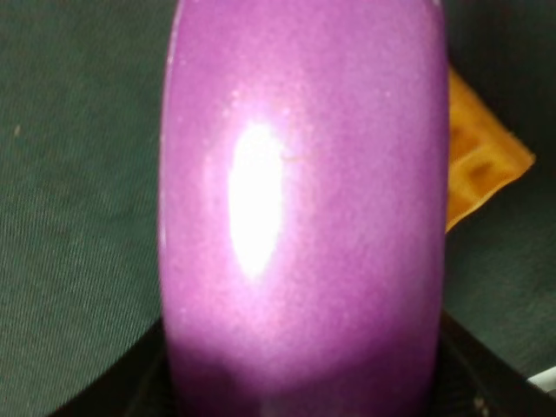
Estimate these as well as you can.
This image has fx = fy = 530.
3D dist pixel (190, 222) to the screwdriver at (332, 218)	Not found.
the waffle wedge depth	273 mm.
